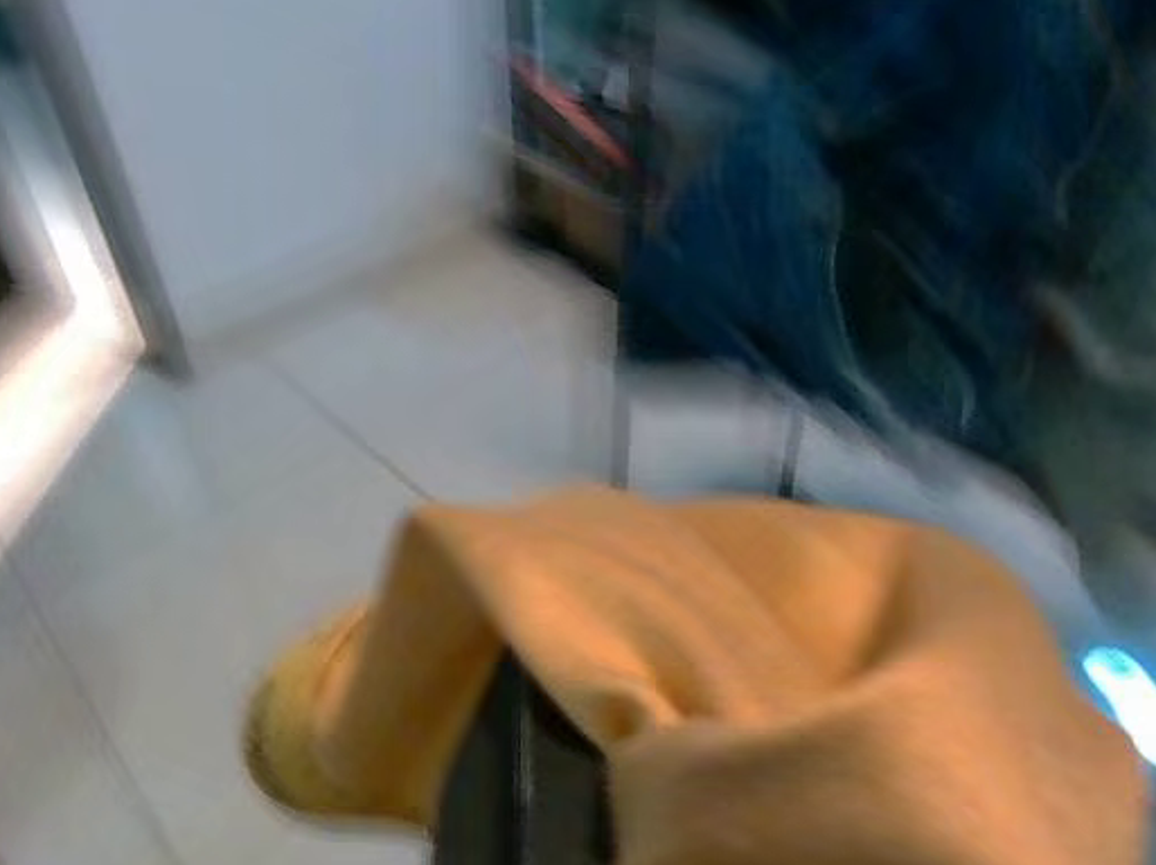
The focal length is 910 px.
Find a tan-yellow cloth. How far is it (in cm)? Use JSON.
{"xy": [879, 814], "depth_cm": 6.2}
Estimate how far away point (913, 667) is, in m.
0.074
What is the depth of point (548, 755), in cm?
7.0
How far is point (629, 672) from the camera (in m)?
0.074
